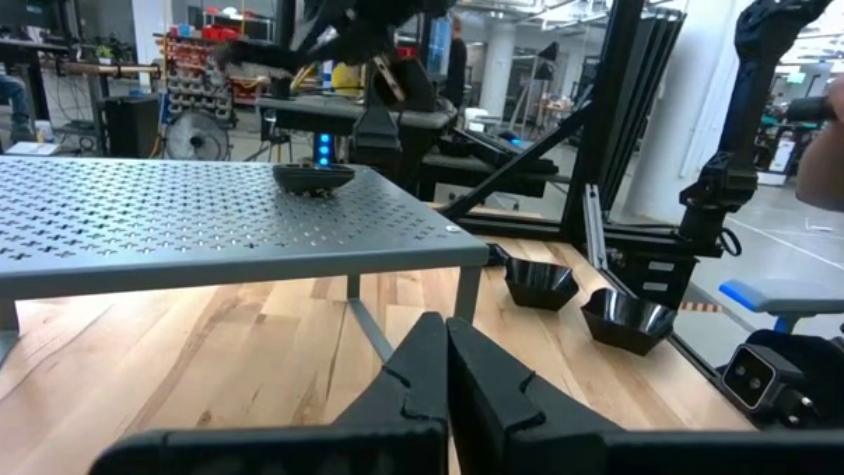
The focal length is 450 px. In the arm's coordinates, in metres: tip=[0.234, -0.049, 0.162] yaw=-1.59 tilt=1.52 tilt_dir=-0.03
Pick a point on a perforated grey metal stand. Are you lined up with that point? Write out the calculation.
Perforated grey metal stand: pixel (79, 226)
Spot straight below the gripper: below the picture
Gap right in the picture ≈ -0.181 m
Gap up in the picture ≈ 0.130 m
Picture right, in the arm's axes = (cos(yaw), sin(yaw)) = (cos(-1.59), sin(-1.59)) = (-0.019, -1.000)
Picture up, in the arm's axes = (-sin(yaw), cos(yaw)) = (1.000, -0.019)
Move = gap right × picture right + gap up × picture up = -0.181 × (-0.019, -1.000) + 0.130 × (1.000, -0.019) = (0.133, 0.179) m
New position = tip + move = (0.234, -0.049) + (0.133, 0.179) = (0.367, 0.130) m
Distance to move = √(0.133² + 0.179²) = 0.223 m
Lined up (within 0.02 m)? 0.223 ≥ 0.02, so no
